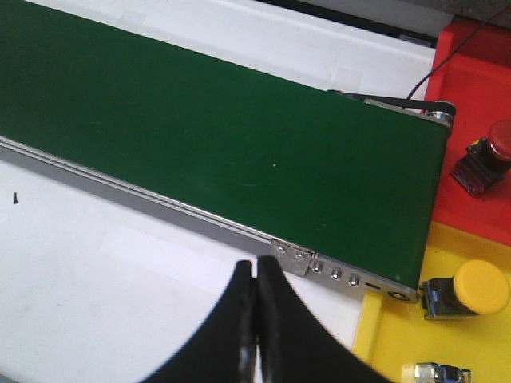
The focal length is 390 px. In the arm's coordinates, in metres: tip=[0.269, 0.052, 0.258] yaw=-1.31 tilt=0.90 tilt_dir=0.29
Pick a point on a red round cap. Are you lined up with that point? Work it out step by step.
Red round cap: at (499, 139)
Where the gripper would land if lowered vertically: (275, 371)
Offset right in the picture: about 0.195 m
Offset up in the picture: about 0.159 m
Picture right, in the arm's axes = (cos(yaw), sin(yaw)) = (cos(-1.31), sin(-1.31)) = (0.258, -0.966)
Picture up, in the arm's axes = (-sin(yaw), cos(yaw)) = (0.966, 0.258)
Move = offset right * picture right + offset up * picture up = 0.195 * (0.258, -0.966) + 0.159 * (0.966, 0.258) = (0.204, -0.147) m
New position = tip + move = (0.269, 0.052) + (0.204, -0.147) = (0.473, -0.095) m
Distance to move = sqrt(0.204^2 + (-0.147)^2) = 0.251 m
Lined up (within 0.02 m)? 0.251 >= 0.02, so no
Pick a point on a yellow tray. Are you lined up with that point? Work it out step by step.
Yellow tray: at (394, 339)
Where the gripper would land if lowered vertically: (275, 371)
Offset right in the picture: about 0.101 m
Offset up in the picture: about 0.021 m
Picture right, in the arm's axes = (cos(yaw), sin(yaw)) = (cos(-1.31), sin(-1.31)) = (0.258, -0.966)
Picture up, in the arm's axes = (-sin(yaw), cos(yaw)) = (0.966, 0.258)
Move = offset right * picture right + offset up * picture up = 0.101 * (0.258, -0.966) + 0.021 * (0.966, 0.258) = (0.046, -0.092) m
New position = tip + move = (0.269, 0.052) + (0.046, -0.092) = (0.315, -0.040) m
Distance to move = sqrt(0.046^2 + (-0.092)^2) = 0.103 m
Lined up (within 0.02 m)? 0.103 >= 0.02, so no
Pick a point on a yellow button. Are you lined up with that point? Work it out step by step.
Yellow button: at (481, 286)
Where the gripper would land if lowered vertically: (275, 371)
Offset right in the picture: about 0.145 m
Offset up in the picture: about 0.041 m
Picture right, in the arm's axes = (cos(yaw), sin(yaw)) = (cos(-1.31), sin(-1.31)) = (0.258, -0.966)
Picture up, in the arm's axes = (-sin(yaw), cos(yaw)) = (0.966, 0.258)
Move = offset right * picture right + offset up * picture up = 0.145 * (0.258, -0.966) + 0.041 * (0.966, 0.258) = (0.077, -0.129) m
New position = tip + move = (0.269, 0.052) + (0.077, -0.129) = (0.346, -0.077) m
Distance to move = sqrt(0.077^2 + (-0.129)^2) = 0.150 m
Lined up (within 0.02 m)? 0.150 >= 0.02, so no
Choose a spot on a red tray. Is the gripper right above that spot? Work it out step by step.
Red tray: at (474, 80)
Where the gripper would land if lowered vertically: (275, 371)
Offset right in the picture: about 0.242 m
Offset up in the picture: about 0.289 m
Picture right, in the arm's axes = (cos(yaw), sin(yaw)) = (cos(-1.31), sin(-1.31)) = (0.258, -0.966)
Picture up, in the arm's axes = (-sin(yaw), cos(yaw)) = (0.966, 0.258)
Move = offset right * picture right + offset up * picture up = 0.242 * (0.258, -0.966) + 0.289 * (0.966, 0.258) = (0.342, -0.159) m
New position = tip + move = (0.269, 0.052) + (0.342, -0.159) = (0.611, -0.107) m
Distance to move = sqrt(0.342^2 + (-0.159)^2) = 0.377 m
Lined up (within 0.02 m)? 0.377 >= 0.02, so no
